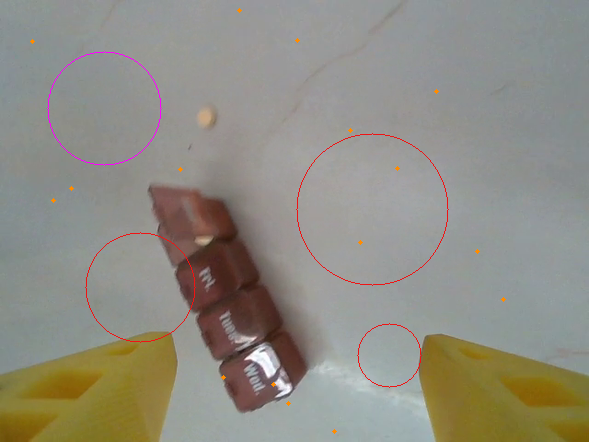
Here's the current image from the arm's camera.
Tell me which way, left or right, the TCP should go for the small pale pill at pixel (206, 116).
left
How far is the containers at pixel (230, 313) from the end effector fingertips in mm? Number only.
97
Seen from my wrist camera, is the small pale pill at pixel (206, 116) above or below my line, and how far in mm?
31 up
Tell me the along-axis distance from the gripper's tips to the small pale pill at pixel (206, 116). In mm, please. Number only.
151
